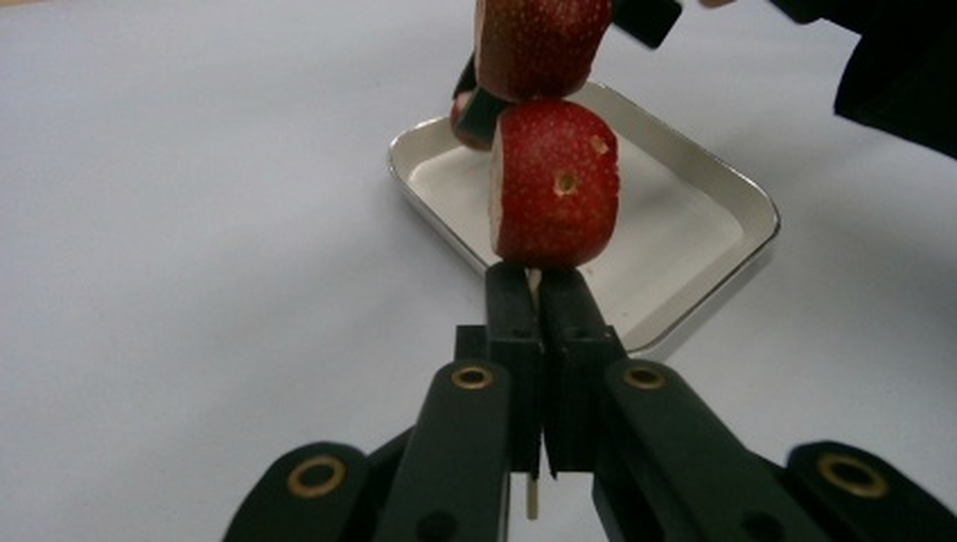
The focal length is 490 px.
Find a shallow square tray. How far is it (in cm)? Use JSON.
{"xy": [698, 222], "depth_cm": 24.6}
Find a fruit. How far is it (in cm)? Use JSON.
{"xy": [554, 204], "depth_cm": 9.0}
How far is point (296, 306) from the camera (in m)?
0.19
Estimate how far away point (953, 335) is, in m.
0.22
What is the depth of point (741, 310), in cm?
21.5
